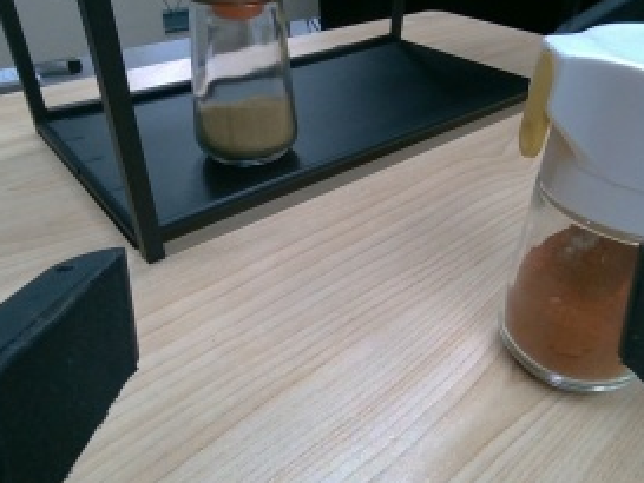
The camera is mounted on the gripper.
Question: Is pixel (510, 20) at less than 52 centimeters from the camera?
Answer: no

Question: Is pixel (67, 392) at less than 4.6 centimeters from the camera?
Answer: no

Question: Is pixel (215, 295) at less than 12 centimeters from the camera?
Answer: no

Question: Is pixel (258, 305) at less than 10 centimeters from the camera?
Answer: no

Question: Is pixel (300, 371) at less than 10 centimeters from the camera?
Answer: no

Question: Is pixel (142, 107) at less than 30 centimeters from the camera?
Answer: no

